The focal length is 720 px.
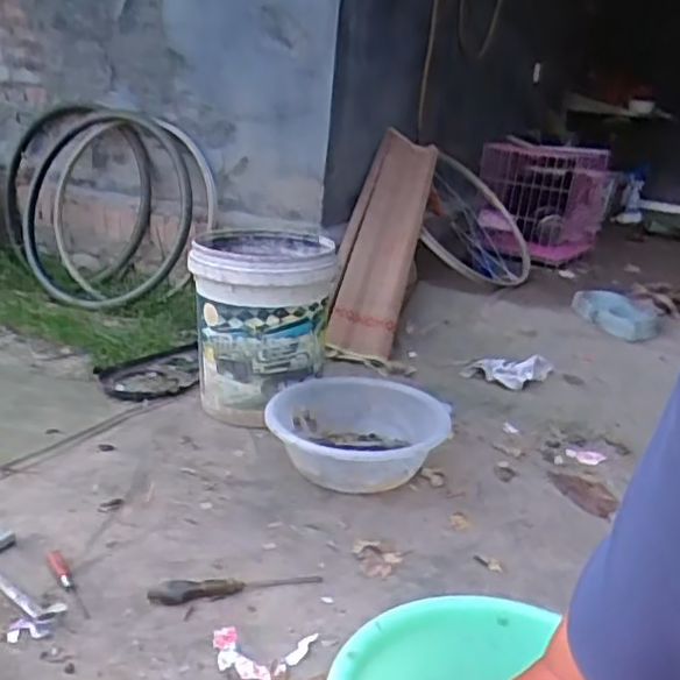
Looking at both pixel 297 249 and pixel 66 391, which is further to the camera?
pixel 66 391

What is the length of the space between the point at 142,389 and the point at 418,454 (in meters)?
0.684

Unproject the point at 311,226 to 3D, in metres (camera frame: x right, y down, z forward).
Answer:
(-0.073, -0.290, 1.843)

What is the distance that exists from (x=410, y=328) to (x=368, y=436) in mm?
450

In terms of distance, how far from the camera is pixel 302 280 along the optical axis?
1.359 meters

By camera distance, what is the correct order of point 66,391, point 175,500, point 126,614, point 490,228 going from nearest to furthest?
1. point 126,614
2. point 175,500
3. point 66,391
4. point 490,228

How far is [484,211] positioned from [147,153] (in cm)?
98.6

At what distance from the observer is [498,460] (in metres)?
1.371

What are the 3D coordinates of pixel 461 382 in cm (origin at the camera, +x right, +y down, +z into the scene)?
(27.8, 9.7, 165.0)

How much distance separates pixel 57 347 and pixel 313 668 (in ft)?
3.947

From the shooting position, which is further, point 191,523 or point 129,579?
point 191,523

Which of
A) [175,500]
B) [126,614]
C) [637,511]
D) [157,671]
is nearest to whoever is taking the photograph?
[637,511]

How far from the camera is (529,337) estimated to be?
1.777 m

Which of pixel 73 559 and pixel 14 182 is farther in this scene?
pixel 14 182

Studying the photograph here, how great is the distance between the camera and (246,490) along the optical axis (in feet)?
4.110

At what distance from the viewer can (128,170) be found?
6.916ft

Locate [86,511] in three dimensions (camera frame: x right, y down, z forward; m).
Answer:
(-0.408, 0.276, 1.162)

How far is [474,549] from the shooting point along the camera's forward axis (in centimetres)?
113.7

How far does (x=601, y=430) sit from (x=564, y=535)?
1.318ft

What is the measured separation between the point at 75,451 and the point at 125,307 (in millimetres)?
808

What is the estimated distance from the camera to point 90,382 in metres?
1.638

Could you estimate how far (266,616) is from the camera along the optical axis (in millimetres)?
967

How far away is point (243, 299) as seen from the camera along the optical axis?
137.0cm
